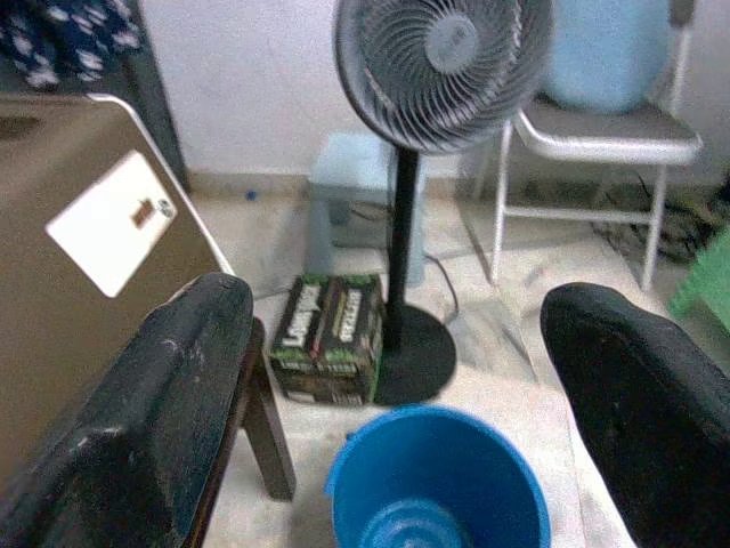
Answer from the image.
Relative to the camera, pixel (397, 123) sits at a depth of 562 millimetres.
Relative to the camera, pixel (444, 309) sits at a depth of 1133 millimetres.
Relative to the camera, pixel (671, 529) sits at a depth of 65 millimetres.
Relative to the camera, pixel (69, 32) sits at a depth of 773 millimetres.
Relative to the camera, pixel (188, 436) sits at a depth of 70 millimetres.
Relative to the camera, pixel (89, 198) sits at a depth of 267 millimetres.
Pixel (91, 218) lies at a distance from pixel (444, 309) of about 942 millimetres.
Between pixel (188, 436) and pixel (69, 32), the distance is 952 millimetres.
